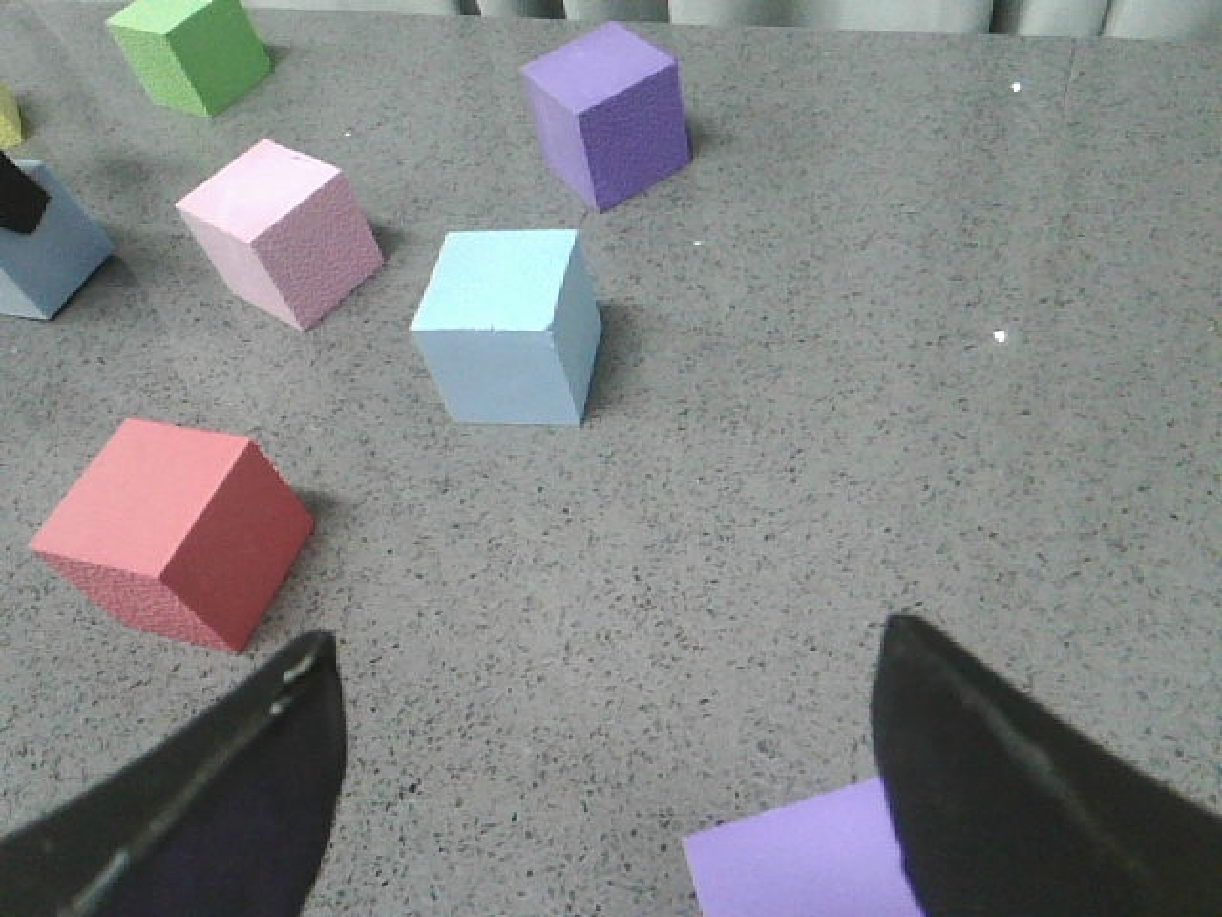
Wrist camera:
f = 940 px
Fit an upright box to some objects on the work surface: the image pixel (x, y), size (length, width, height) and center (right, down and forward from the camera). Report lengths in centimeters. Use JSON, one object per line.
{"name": "light blue cube", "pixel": [506, 325], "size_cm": [6.1, 5.9, 6.2], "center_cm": [-3.9, -5.3, 40.5]}

